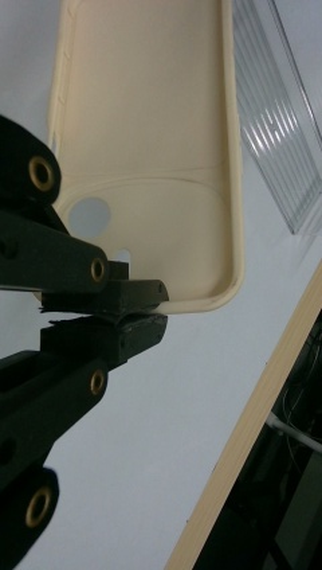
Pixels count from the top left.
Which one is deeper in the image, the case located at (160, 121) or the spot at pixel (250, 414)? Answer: the spot at pixel (250, 414)
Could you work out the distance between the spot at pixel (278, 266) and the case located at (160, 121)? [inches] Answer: roughly 11.7in
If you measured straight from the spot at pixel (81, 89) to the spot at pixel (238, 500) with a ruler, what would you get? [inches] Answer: roughly 34.9in
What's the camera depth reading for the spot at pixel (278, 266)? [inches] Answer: roughly 14.2in
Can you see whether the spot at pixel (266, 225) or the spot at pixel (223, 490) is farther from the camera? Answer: the spot at pixel (223, 490)
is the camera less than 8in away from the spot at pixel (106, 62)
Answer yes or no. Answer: yes
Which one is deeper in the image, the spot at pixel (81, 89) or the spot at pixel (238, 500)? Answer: the spot at pixel (238, 500)
